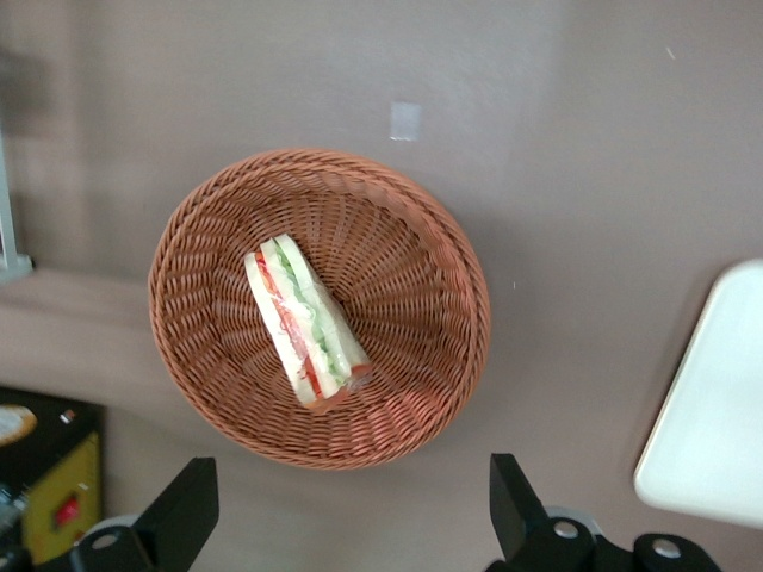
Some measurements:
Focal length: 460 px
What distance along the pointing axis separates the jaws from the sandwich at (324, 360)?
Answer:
17.2 cm.
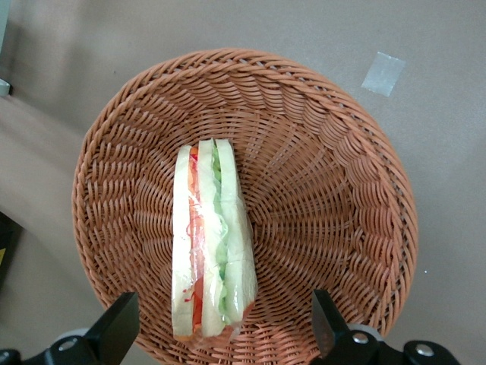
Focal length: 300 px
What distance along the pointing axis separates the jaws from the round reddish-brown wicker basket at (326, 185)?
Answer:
10.1 cm.
